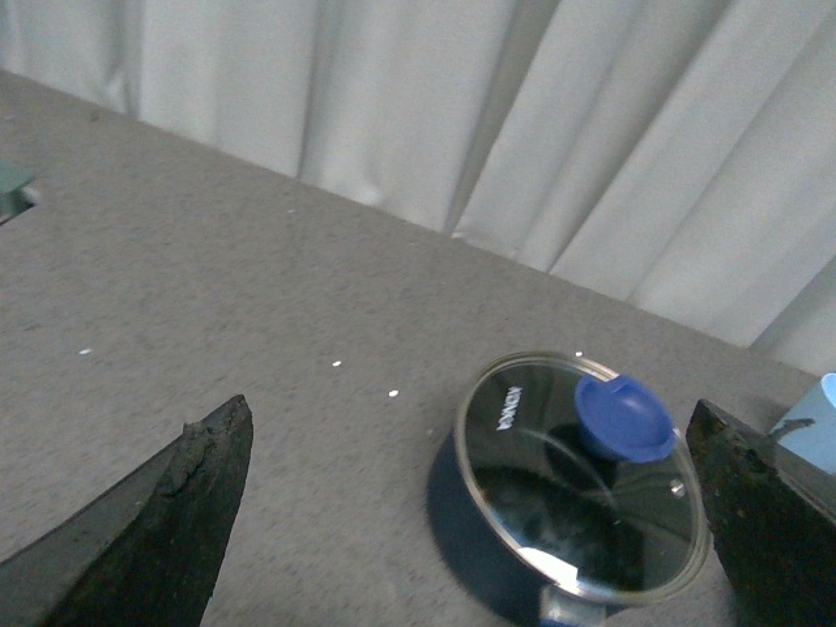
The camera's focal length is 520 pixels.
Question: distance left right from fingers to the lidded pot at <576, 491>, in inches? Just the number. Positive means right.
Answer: +3

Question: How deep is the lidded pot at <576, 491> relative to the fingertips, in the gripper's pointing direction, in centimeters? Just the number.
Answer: 14

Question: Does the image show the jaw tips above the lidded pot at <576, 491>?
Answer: yes

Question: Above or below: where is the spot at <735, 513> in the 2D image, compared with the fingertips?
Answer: below

